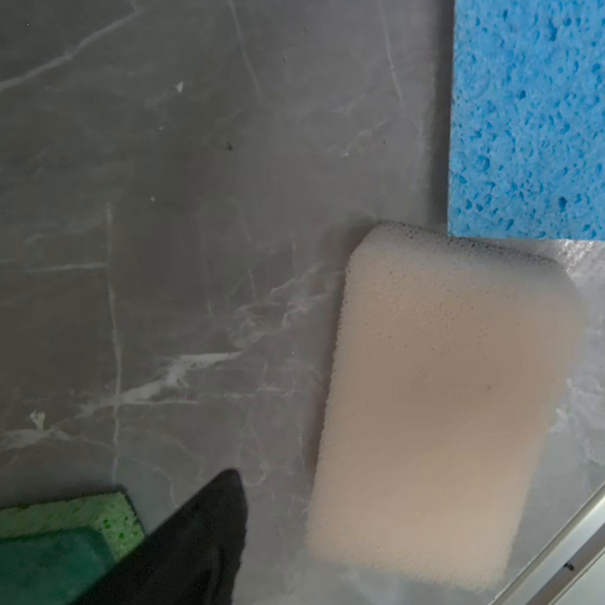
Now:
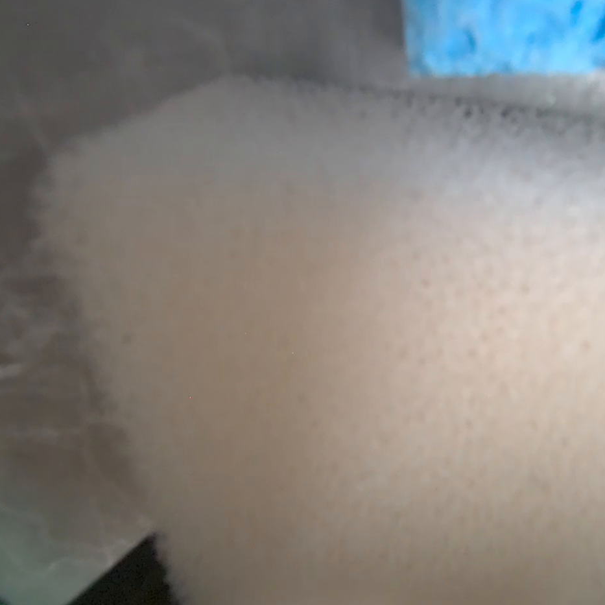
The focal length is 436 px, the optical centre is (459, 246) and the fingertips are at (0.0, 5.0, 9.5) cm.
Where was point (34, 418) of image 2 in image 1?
[231, 386]
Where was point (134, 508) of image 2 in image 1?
[263, 453]
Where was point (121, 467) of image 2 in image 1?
[266, 421]
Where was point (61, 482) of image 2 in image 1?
[227, 431]
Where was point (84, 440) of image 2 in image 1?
[252, 402]
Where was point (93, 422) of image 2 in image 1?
[262, 390]
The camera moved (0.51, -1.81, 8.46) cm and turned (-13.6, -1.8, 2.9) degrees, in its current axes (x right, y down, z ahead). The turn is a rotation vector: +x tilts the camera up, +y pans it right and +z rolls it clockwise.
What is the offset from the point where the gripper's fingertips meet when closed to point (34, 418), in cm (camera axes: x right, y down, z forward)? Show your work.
Same point in image 1: (231, 386)
Lens distortion: small
Corrected for the turn = (231, 386) rotated by (13.6, 1.8, -2.9) degrees = (263, 287)
Shift in x = 263 - 34 = 229 px
Pixels from centre = 263 - 459 = -196 px
Depth = (focal length * move right - pixels from centre * move ahead) / shift = (436 * 0.51 - (-196) * 8.46) / 229 = (222.36 - (-1658.16)) / 229 = 1880.52 / 229 = 8.2 cm
Right of the camera: about -8.0 cm
Down from the camera: about 3.0 cm
From the fingertips = (right, down, depth) - fingertips = (-8.0, 3.0, 8.2) - (0.0, 5.0, 9.5) = (-8.0, -2.0, -1.3) cm
Between the fingers? no
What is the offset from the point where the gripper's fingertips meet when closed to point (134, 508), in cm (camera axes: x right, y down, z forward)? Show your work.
Same point in image 1: (263, 453)
Lens distortion: small
Corrected for the turn = (263, 453) rotated by (13.6, 1.8, -2.9) degrees = (301, 344)
Shift in x = 301 - 134 = 167 px
Pixels from centre = 301 - 459 = -158 px
Depth = (focal length * move right - pixels from centre * move ahead) / shift = (436 * 0.51 - (-158) * 8.46) / 167 = (222.36 - (-1336.68)) / 167 = 1559.04 / 167 = 9.3 cm
Right of the camera: about -7.0 cm
Down from the camera: about 5.3 cm
From the fingertips = (right, down, depth) - fingertips = (-7.0, 5.3, 9.3) - (0.0, 5.0, 9.5) = (-7.0, 0.3, -0.2) cm
Between the fingers? no
